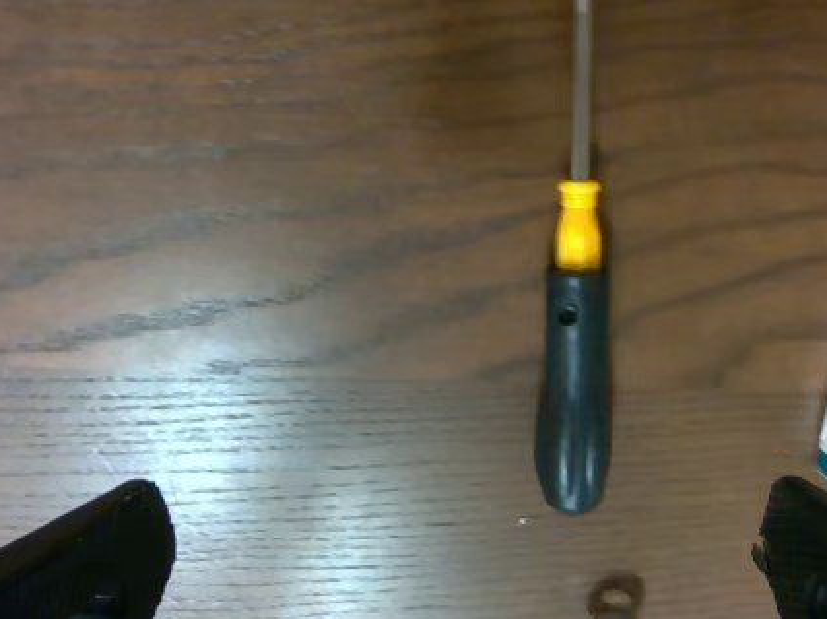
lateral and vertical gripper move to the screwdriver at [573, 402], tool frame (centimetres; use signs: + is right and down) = [3.3, 2.9]
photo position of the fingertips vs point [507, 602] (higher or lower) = higher
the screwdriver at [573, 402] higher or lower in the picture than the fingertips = higher
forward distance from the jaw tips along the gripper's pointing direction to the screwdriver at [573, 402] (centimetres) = 7.8
